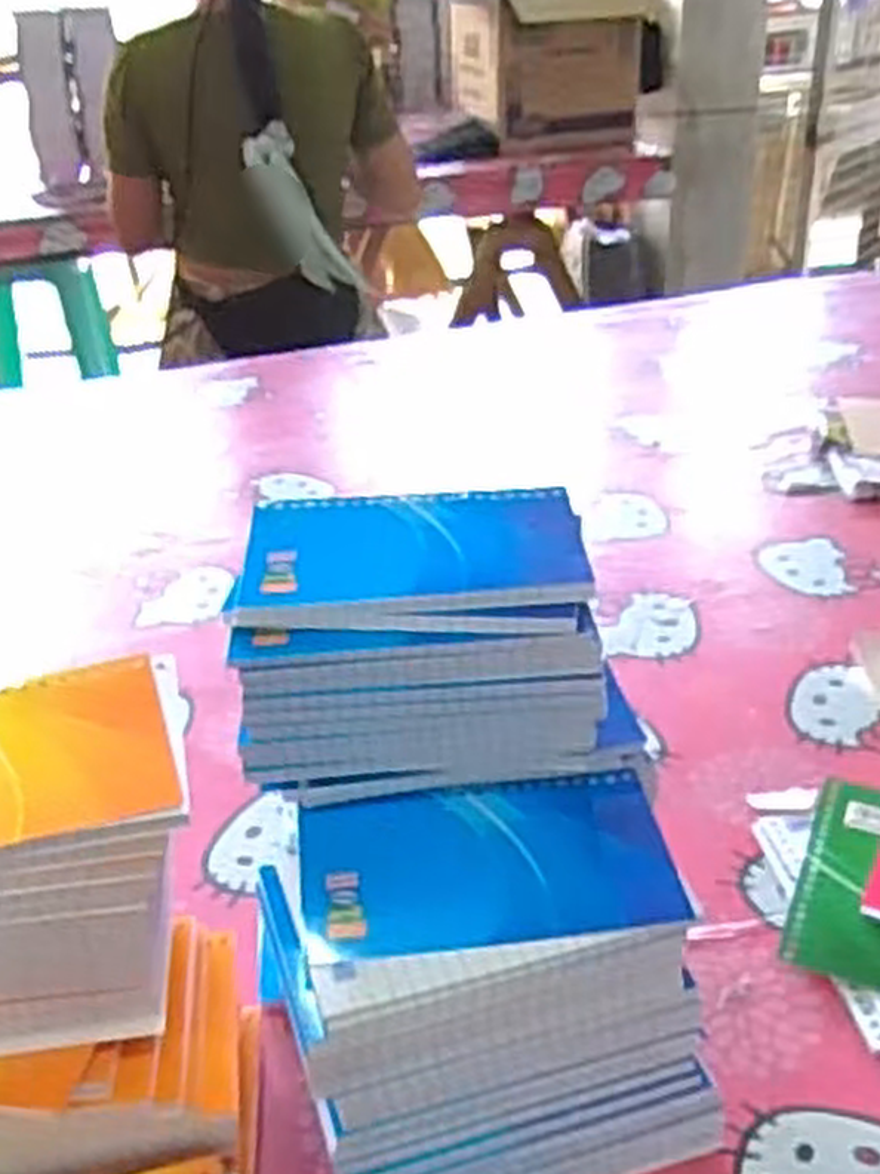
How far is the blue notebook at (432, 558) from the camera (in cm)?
46.2
